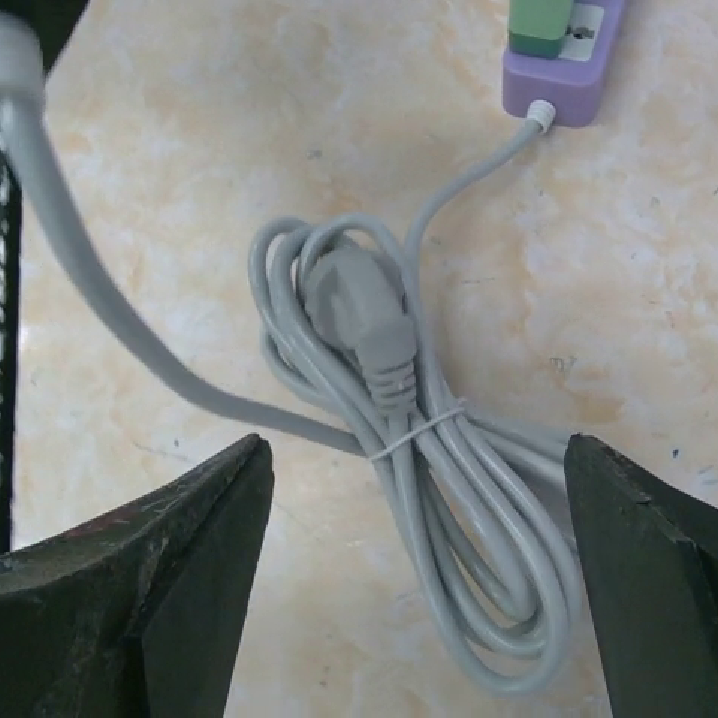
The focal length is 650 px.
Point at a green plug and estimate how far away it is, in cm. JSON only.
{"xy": [546, 36], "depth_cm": 29.7}
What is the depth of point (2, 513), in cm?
30.1
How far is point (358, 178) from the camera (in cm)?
33.6
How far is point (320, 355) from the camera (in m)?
0.225
